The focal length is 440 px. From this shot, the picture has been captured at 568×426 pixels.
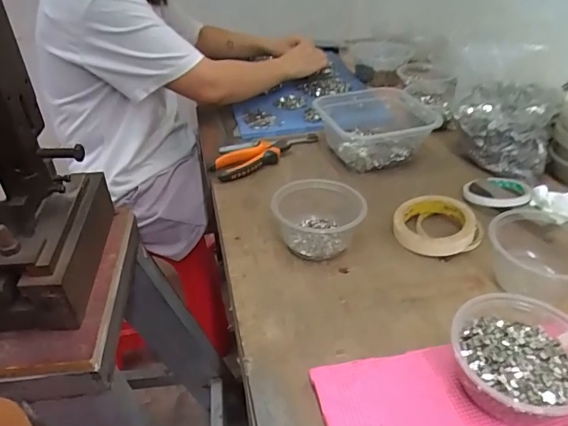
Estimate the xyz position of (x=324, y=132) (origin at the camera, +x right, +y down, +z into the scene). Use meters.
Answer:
(0.075, -0.149, 0.828)

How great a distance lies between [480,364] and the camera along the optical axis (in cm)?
37.2

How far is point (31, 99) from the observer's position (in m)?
0.493

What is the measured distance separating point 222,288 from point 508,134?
102.7 centimetres

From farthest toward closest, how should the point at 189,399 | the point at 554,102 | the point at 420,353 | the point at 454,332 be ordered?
the point at 189,399 > the point at 554,102 > the point at 420,353 > the point at 454,332

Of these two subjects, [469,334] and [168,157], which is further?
[168,157]

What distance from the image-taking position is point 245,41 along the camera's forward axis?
104.0 cm

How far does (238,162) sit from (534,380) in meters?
0.517

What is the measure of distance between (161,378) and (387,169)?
719 mm

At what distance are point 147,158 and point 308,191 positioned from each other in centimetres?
45.6

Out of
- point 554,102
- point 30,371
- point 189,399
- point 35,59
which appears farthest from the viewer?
point 189,399

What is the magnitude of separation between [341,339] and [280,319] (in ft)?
0.221

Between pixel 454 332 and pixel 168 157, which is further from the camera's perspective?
pixel 168 157

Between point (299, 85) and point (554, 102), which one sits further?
point (299, 85)

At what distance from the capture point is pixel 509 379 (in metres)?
0.359

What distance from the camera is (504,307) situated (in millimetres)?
418

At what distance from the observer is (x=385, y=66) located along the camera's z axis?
1.029 meters

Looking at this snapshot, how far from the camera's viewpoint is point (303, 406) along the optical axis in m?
0.398

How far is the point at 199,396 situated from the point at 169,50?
780 millimetres

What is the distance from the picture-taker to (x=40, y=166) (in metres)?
0.498

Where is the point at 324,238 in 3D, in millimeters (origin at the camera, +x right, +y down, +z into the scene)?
(52, 32, 564)

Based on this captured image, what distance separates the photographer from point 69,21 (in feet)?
2.335

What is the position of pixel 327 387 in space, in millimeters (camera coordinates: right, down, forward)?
(39, 157, 398)
